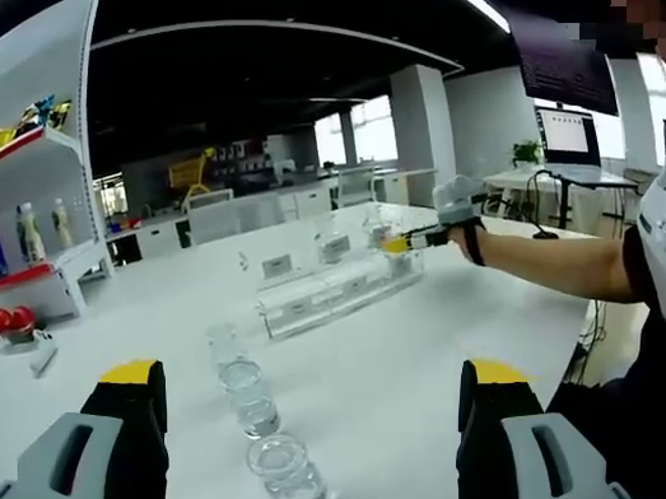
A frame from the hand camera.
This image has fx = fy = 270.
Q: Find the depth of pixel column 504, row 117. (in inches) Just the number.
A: 150.6
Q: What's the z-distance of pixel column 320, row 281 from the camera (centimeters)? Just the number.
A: 46.1
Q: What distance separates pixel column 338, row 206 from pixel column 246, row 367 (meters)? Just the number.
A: 2.850
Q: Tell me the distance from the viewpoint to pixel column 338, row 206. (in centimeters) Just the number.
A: 300.6
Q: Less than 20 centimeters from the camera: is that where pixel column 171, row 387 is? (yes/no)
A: no
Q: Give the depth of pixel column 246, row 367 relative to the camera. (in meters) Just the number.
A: 0.220
